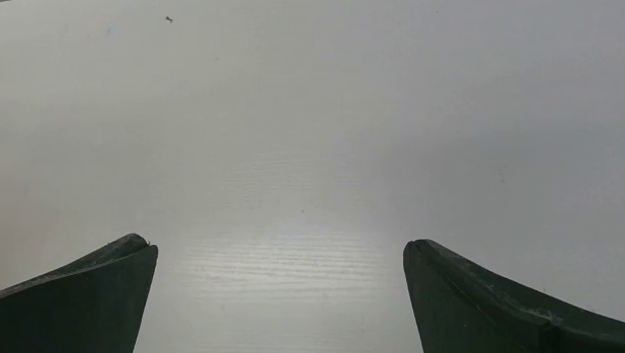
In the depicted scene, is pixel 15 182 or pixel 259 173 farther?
pixel 15 182

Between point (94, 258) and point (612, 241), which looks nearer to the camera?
point (94, 258)

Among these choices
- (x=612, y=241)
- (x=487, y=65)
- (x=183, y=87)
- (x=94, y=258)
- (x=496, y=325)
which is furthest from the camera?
(x=183, y=87)

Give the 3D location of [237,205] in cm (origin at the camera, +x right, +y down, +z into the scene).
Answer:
(-8.0, 3.1, 45.9)

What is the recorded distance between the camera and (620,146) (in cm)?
41.3

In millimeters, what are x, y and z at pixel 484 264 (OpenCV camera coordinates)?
(156, 80, 403)

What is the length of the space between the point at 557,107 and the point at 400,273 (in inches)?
8.62

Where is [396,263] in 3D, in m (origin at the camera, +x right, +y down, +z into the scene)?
(0.079, 0.082, 0.415)

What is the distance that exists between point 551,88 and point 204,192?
14.38 inches

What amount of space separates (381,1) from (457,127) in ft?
0.561

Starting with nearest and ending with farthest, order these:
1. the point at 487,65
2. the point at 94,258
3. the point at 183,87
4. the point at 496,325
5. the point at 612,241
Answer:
the point at 496,325 < the point at 94,258 < the point at 612,241 < the point at 487,65 < the point at 183,87

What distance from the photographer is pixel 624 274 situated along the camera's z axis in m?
0.382

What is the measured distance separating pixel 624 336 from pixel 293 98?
0.435 meters

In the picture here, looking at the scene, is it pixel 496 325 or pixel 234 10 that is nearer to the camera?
pixel 496 325

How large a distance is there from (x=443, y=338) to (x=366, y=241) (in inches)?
12.25

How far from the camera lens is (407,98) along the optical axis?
0.460 m

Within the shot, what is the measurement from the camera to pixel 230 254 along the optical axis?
0.445m

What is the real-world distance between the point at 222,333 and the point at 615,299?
13.84 inches

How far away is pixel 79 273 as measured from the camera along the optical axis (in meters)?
0.098

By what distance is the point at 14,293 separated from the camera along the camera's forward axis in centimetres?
8.6

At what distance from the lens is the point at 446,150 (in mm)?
439

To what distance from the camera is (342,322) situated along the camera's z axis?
0.408 m

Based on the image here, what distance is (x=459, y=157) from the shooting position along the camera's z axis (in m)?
0.434
